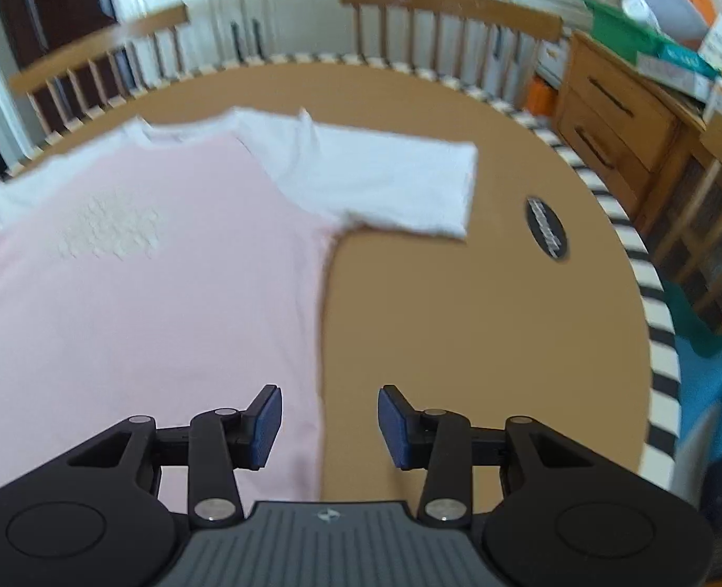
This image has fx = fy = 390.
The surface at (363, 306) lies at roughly 271 mm from the camera.
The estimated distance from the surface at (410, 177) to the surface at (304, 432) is 244 mm.
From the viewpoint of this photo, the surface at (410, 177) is 348 mm away.
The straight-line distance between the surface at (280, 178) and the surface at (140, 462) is 310 mm.
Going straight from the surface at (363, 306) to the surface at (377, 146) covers 197 mm.
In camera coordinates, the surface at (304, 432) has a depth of 209 mm.
